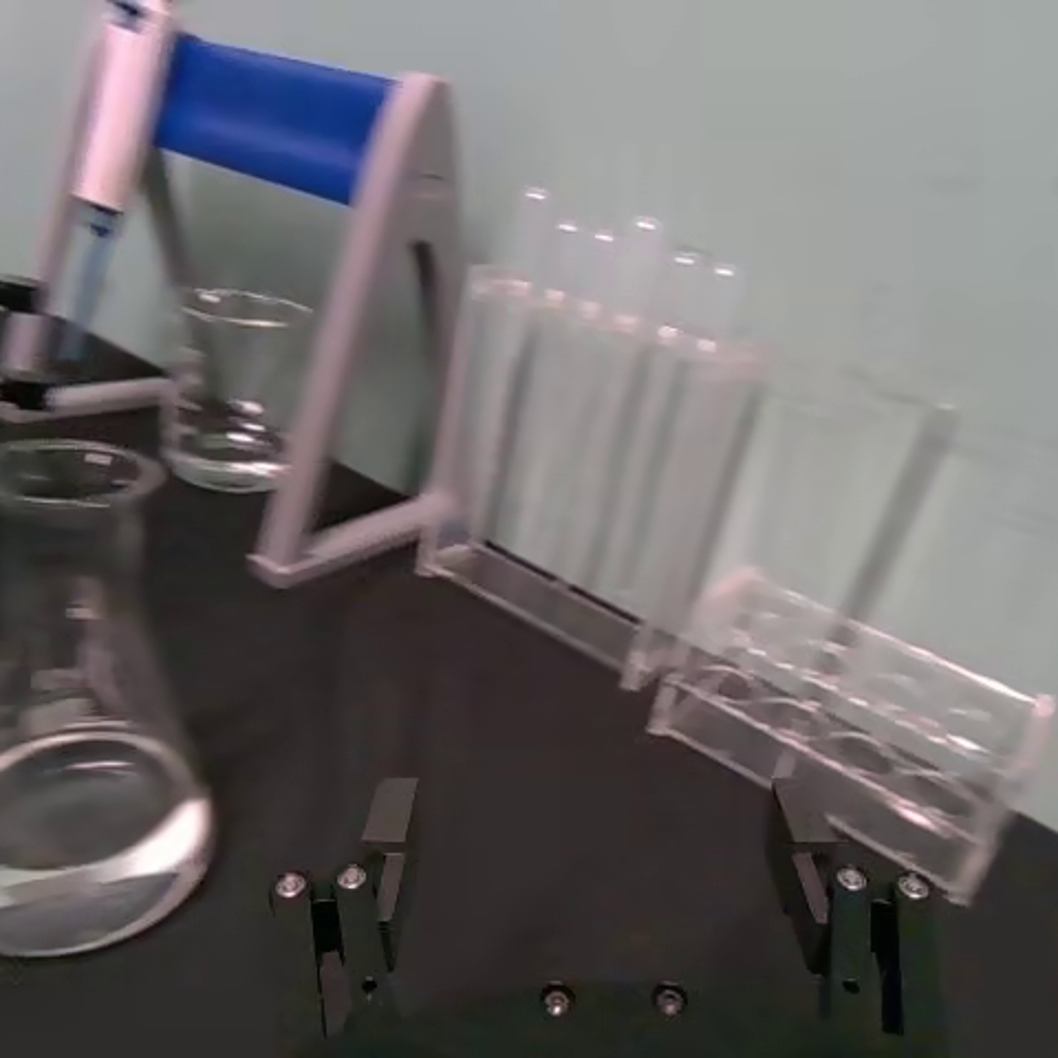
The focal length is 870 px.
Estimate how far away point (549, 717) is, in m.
0.426
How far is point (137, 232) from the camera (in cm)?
73.9
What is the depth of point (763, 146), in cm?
42.9
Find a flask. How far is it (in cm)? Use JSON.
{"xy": [67, 708], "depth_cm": 25.1}
